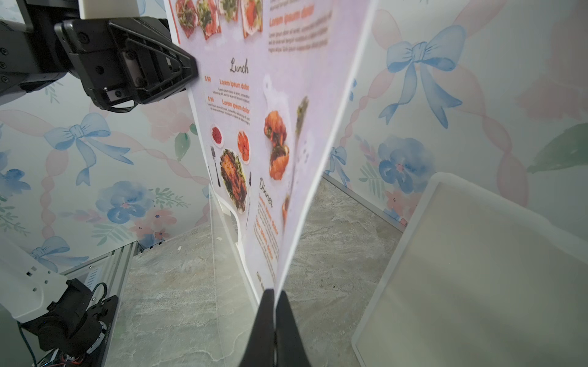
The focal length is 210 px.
Q: up or down in the cam view to aim at the menu
A: Up
Q: sideways offset the menu vs gripper
A: Left: 3 mm
Q: What is the depth gap between the gripper fingertips and the menu, along the approach direction only?
A: ~46 mm
